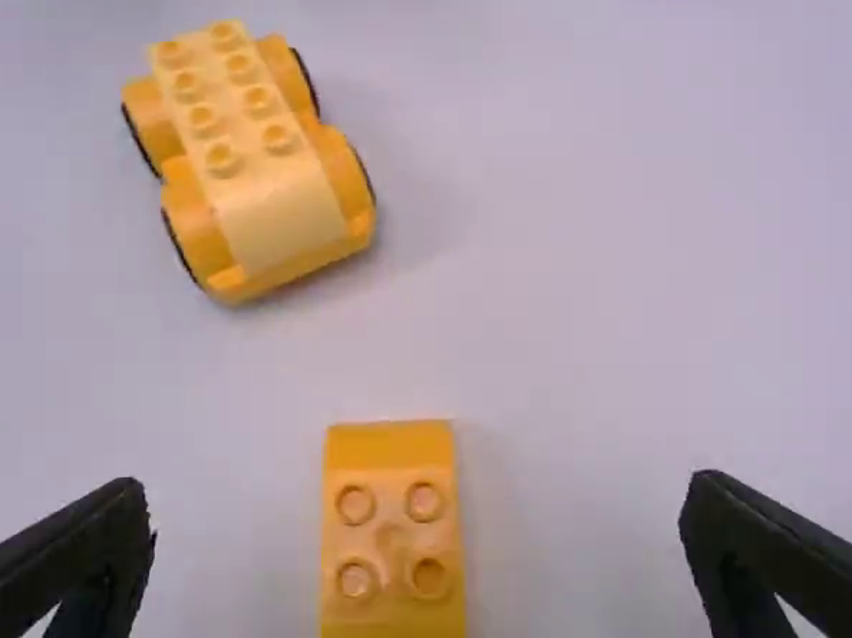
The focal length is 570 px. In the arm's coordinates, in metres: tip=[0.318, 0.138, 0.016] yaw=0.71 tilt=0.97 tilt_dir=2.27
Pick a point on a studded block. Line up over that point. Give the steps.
Studded block: pixel (392, 531)
Spot straight below the gripper: (417, 532)
Gap right in the image ~ -0.005 m
Gap up in the image ~ 0.000 m
Image right, in the arm's axes = (cos(yaw), sin(yaw)) = (cos(0.71), sin(0.71)) = (0.758, 0.652)
Image up, in the arm's axes = (-sin(yaw), cos(yaw)) = (-0.652, 0.758)
Move = gap right * image right + gap up * image up = -0.005 * (0.758, 0.652) + 0.000 * (-0.652, 0.758) = (-0.004, -0.003) m
Target = tip + move = (0.318, 0.138) + (-0.004, -0.003) = (0.314, 0.135) m
Distance to move = sqrt((-0.004)**2 + (-0.003)**2) = 0.005 m
Already lined up (within 0.02 m)? 0.005 < 0.02, so yes
